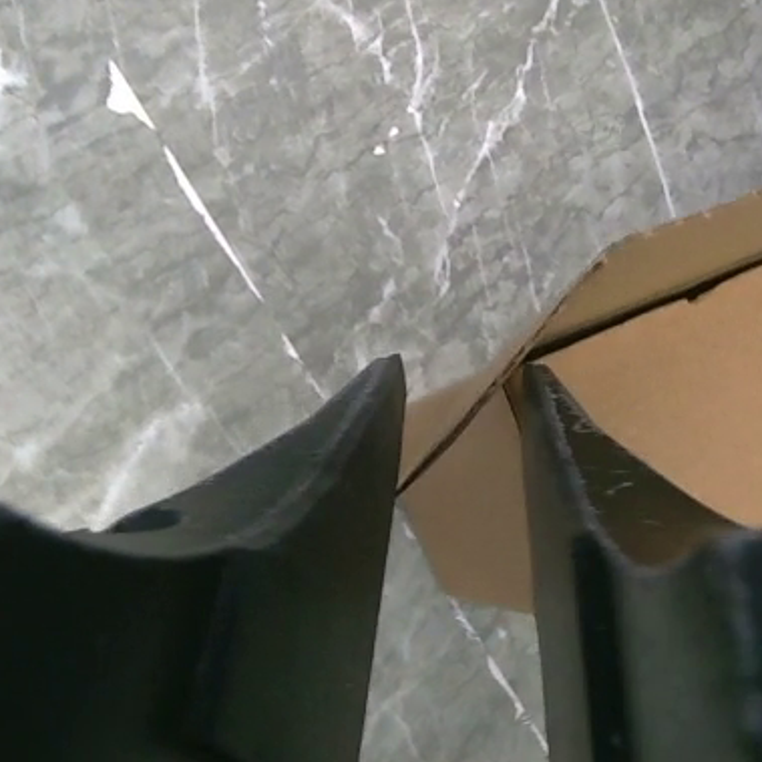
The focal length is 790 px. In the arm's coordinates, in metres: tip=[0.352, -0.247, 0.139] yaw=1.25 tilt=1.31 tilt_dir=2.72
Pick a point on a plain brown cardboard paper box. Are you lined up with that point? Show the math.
Plain brown cardboard paper box: at (746, 391)
Spot straight below the gripper: (342, 482)
Offset right in the picture: about 0.079 m
Offset up in the picture: about 0.010 m
Picture right, in the arm's axes = (cos(yaw), sin(yaw)) = (cos(1.25), sin(1.25)) = (0.315, 0.949)
Picture up, in the arm's axes = (-sin(yaw), cos(yaw)) = (-0.949, 0.315)
Move = offset right * picture right + offset up * picture up = 0.079 * (0.315, 0.949) + 0.010 * (-0.949, 0.315) = (0.015, 0.078) m
New position = tip + move = (0.352, -0.247) + (0.015, 0.078) = (0.367, -0.169) m
Distance to move = sqrt(0.015^2 + 0.078^2) = 0.079 m
Lined up (within 0.02 m)? 0.079 >= 0.02, so no
